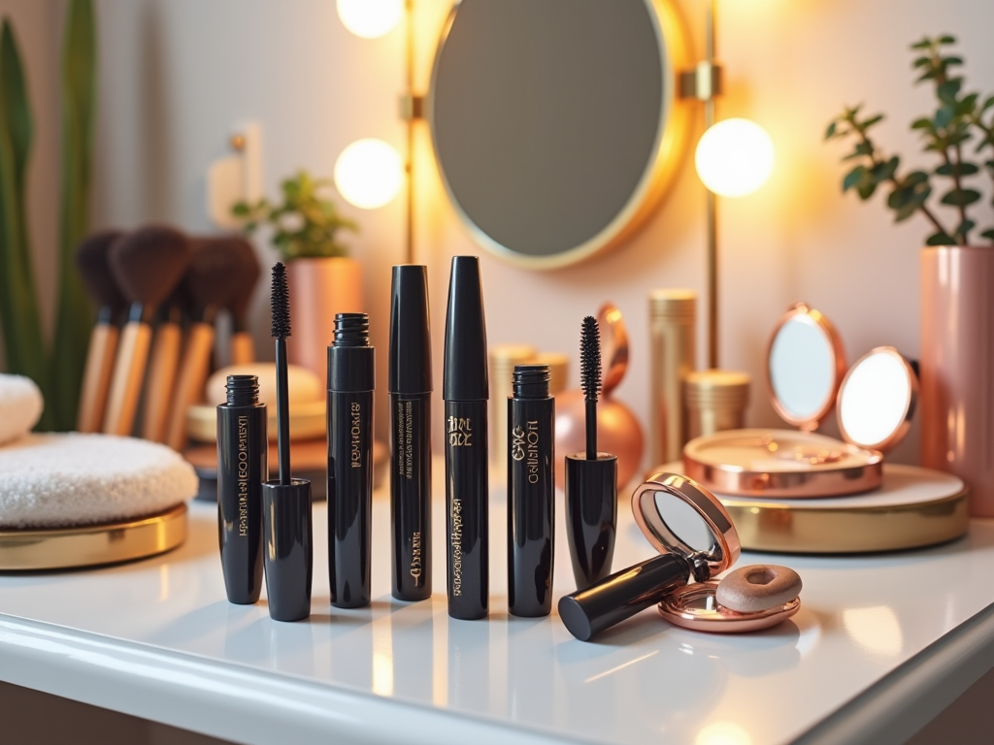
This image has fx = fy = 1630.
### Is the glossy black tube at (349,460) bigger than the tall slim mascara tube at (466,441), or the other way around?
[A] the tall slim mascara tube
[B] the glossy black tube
A

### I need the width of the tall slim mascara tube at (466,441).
15 mm.

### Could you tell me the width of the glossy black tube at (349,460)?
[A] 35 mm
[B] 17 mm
B

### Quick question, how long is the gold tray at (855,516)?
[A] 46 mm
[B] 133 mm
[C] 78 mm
B

